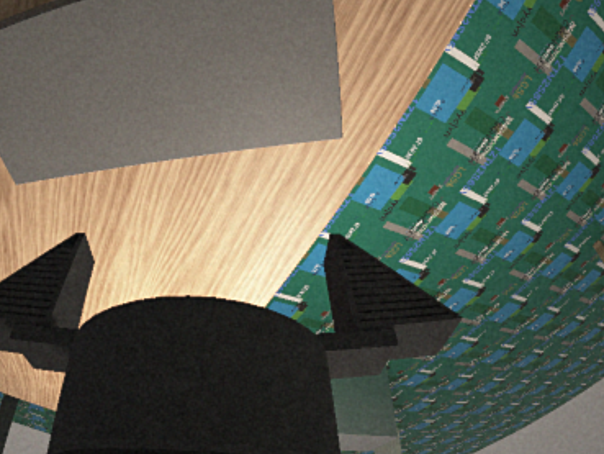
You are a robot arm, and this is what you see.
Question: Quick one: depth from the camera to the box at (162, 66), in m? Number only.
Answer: 0.219

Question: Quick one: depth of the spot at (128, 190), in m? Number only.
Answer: 0.354

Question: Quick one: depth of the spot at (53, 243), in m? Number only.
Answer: 0.394

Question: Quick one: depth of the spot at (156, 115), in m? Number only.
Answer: 0.241

